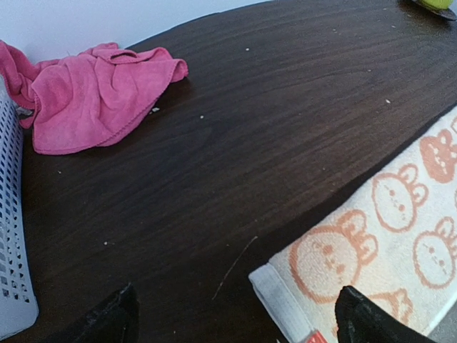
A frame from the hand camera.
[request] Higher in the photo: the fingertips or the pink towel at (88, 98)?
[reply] the pink towel at (88, 98)
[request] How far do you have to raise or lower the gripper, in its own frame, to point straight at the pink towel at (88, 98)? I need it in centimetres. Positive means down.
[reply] -7.6
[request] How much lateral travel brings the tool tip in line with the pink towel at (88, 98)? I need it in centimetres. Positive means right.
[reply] -16.8
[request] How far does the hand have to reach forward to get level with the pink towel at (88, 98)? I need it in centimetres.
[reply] 17.9
